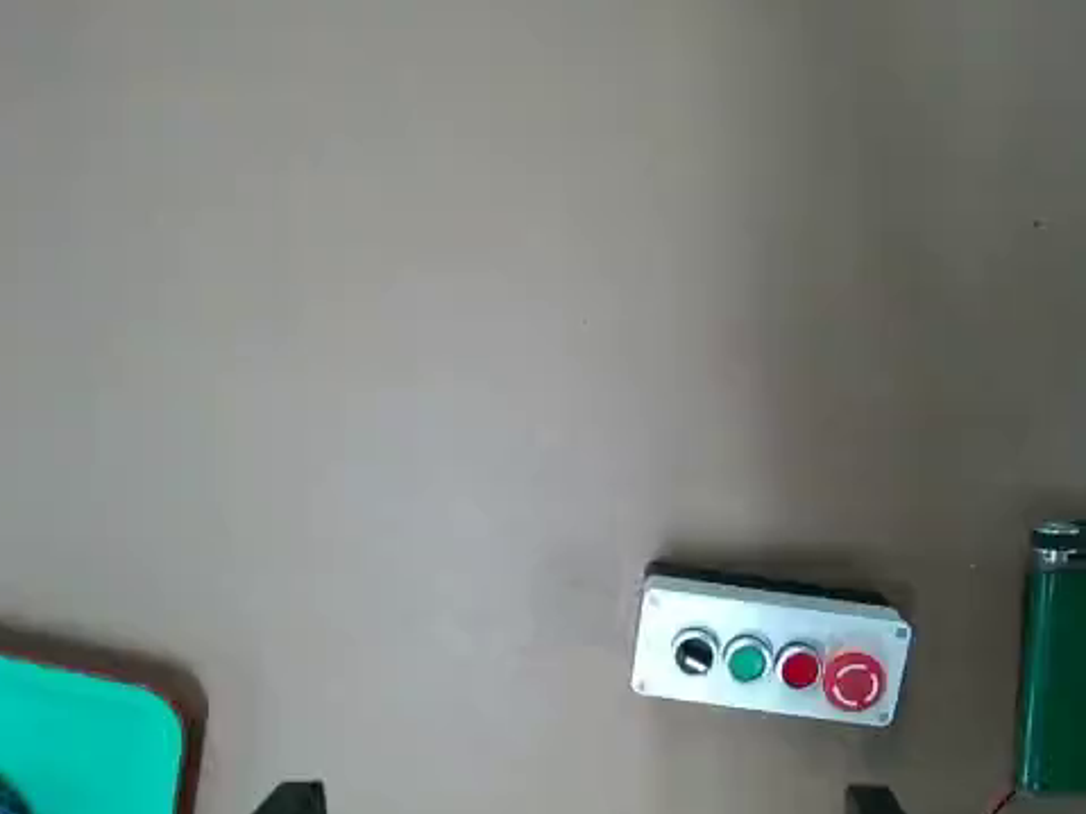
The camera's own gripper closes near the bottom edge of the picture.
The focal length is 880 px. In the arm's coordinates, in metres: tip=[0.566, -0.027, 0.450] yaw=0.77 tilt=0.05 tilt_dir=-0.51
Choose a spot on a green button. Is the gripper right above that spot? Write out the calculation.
Green button: pixel (749, 660)
Spot straight below the gripper: (627, 470)
Gap right in the picture ≈ 0.075 m
Gap up in the picture ≈ -0.111 m
Picture right, in the arm's axes = (cos(yaw), sin(yaw)) = (cos(0.77), sin(0.77)) = (0.718, 0.696)
Picture up, in the arm's axes = (-sin(yaw), cos(yaw)) = (-0.696, 0.718)
Move = gap right × picture right + gap up × picture up = 0.075 × (0.718, 0.696) + (-0.111) × (-0.696, 0.718) = (0.131, -0.027) m
New position = tip + move = (0.566, -0.027) + (0.131, -0.027) = (0.697, -0.054) m
Length of the move = √(0.131² + (-0.027)²) = 0.134 m
Lined up (within 0.02 m)? 0.134 ≥ 0.02, so no
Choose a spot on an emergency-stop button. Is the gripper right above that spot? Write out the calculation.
Emergency-stop button: pixel (853, 683)
Spot straight below the gripper: (627, 470)
Gap right in the picture ≈ 0.139 m
Gap up in the picture ≈ -0.122 m
Picture right, in the arm's axes = (cos(yaw), sin(yaw)) = (cos(0.77), sin(0.77)) = (0.718, 0.696)
Picture up, in the arm's axes = (-sin(yaw), cos(yaw)) = (-0.696, 0.718)
Move = gap right × picture right + gap up × picture up = 0.139 × (0.718, 0.696) + (-0.122) × (-0.696, 0.718) = (0.185, 0.009) m
New position = tip + move = (0.566, -0.027) + (0.185, 0.009) = (0.751, -0.018) m
Length of the move = √(0.185² + 0.009²) = 0.185 m
Lined up (within 0.02 m)? 0.185 ≥ 0.02, so no
